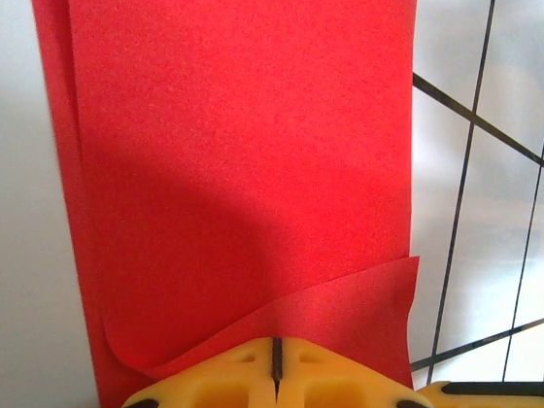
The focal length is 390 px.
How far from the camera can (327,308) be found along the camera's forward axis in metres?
0.106

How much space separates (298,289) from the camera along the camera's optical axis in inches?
3.89

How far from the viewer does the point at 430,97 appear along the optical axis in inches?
5.19

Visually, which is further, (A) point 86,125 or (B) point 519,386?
(B) point 519,386

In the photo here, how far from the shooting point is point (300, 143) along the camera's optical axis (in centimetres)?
9.4

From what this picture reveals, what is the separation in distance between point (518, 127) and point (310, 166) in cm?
14.9

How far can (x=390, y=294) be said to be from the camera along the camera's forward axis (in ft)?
0.412

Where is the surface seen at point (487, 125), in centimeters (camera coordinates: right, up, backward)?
(9.3, 3.4, -16.5)

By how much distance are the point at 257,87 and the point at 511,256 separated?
189 millimetres

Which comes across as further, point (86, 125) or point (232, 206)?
point (232, 206)

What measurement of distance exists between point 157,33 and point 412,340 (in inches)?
5.21

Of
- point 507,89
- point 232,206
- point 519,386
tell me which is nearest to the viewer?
point 232,206

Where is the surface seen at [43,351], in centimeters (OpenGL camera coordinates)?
(-3.7, -2.4, -6.1)

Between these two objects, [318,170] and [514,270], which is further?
[514,270]

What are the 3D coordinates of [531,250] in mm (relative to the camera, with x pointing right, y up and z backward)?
(157, -28, -229)

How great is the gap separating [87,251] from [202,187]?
0.080 feet

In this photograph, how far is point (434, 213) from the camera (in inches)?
5.62

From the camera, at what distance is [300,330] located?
0.100m

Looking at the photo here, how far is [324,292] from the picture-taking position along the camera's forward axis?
0.105 metres

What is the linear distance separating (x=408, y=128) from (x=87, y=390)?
0.366 ft

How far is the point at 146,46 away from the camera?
67 mm

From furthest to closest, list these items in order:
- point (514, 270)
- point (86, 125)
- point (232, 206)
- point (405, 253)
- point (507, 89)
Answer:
point (514, 270), point (507, 89), point (405, 253), point (232, 206), point (86, 125)

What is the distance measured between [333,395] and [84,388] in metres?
0.045
